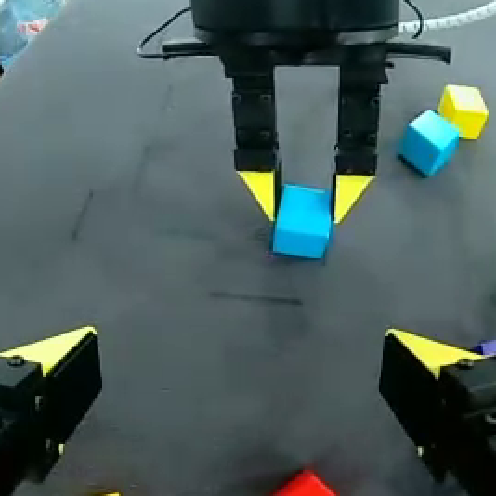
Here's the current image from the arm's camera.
Q: Jaw opening for the small light blue cube seen at <305, 212>?
A) 31 millimetres
B) 15 millimetres
A: A
Q: How far from the camera would you say the yellow cube seen at <463, 104> is?
A) 257 millimetres
B) 456 millimetres
C) 145 millimetres
D) 82 millimetres
A: A
Q: Measure the yellow cube seen at <463, 104> to the small light blue cube seen at <305, 212>, straight line.
A) 257 millimetres
B) 160 millimetres
A: B
